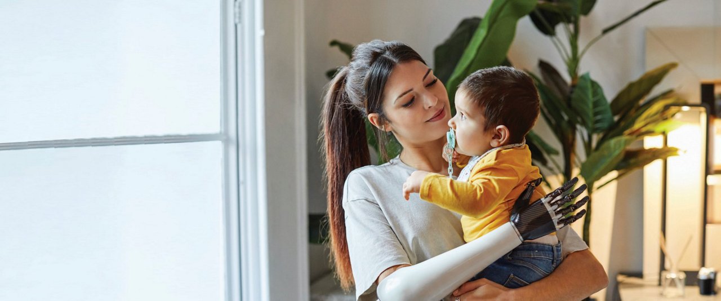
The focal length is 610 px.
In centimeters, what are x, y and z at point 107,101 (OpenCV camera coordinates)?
(-62, -12, 149)

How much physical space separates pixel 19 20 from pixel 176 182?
0.67 meters

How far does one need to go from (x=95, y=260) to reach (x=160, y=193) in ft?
0.99

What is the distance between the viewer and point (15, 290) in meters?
1.24

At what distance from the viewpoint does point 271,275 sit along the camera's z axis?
6.68ft

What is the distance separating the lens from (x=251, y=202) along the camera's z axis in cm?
202

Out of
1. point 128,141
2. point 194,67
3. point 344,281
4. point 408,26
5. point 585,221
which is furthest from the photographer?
point 408,26

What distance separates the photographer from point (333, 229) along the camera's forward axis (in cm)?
126

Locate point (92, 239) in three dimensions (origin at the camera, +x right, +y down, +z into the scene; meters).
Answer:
(-0.64, 0.21, 1.45)

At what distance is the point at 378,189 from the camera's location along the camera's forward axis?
1.12 meters

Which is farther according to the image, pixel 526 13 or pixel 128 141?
pixel 526 13

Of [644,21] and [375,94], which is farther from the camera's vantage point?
[644,21]

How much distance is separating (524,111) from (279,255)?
129 cm

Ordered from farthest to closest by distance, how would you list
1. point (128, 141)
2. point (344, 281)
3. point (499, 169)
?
point (128, 141) > point (344, 281) > point (499, 169)

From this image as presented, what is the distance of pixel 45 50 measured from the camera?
132 cm

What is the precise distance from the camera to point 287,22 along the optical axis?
2061 mm

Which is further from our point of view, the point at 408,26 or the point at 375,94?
the point at 408,26

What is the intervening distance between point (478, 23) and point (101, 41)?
157cm

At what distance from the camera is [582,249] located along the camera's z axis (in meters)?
1.08

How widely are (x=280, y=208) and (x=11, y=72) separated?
3.29ft

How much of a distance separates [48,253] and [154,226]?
36cm

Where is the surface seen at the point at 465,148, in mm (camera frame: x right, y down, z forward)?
(169, -3, 981)

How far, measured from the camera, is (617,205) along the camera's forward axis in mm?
2707
